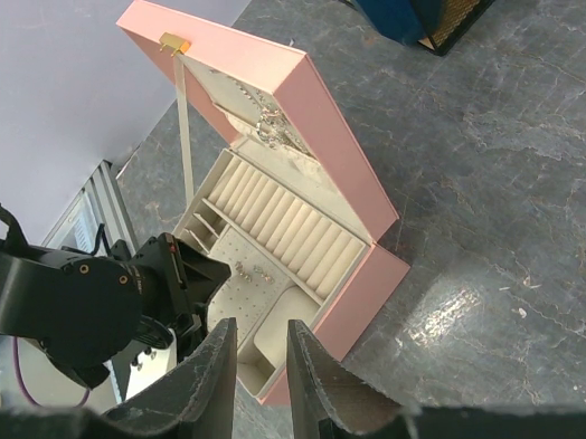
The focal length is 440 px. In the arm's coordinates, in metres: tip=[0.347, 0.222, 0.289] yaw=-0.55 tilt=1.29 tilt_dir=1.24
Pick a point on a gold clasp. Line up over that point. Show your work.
Gold clasp: at (169, 41)
Spot straight below the gripper: (463, 385)
Gap right in the image ~ -0.094 m
Gap up in the image ~ 0.210 m
Image right, in the arm's axes = (cos(yaw), sin(yaw)) = (cos(-0.55), sin(-0.55)) = (0.853, -0.523)
Image up, in the arm's axes = (-sin(yaw), cos(yaw)) = (0.523, 0.853)
Move = gap right * image right + gap up * image up = -0.094 * (0.853, -0.523) + 0.210 * (0.523, 0.853) = (0.030, 0.228) m
Target = tip + move = (0.347, 0.222) + (0.030, 0.228) = (0.377, 0.450) m
Length of the move = sqrt(0.030**2 + 0.228**2) = 0.230 m
Lined up to begin with (within 0.02 m)? 0.230 >= 0.02, so no
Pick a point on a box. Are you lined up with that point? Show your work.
Box: at (290, 207)
Spot straight below the gripper: (463, 385)
Gap right in the image ~ -0.119 m
Gap up in the image ~ 0.171 m
Image right, in the arm's axes = (cos(yaw), sin(yaw)) = (cos(-0.55), sin(-0.55)) = (0.853, -0.523)
Image up, in the arm's axes = (-sin(yaw), cos(yaw)) = (0.523, 0.853)
Move = gap right * image right + gap up * image up = -0.119 * (0.853, -0.523) + 0.171 * (0.523, 0.853) = (-0.012, 0.208) m
Target = tip + move = (0.347, 0.222) + (-0.012, 0.208) = (0.335, 0.430) m
Length of the move = sqrt((-0.012)**2 + 0.208**2) = 0.208 m
Lined up (within 0.02 m)? 0.208 >= 0.02, so no
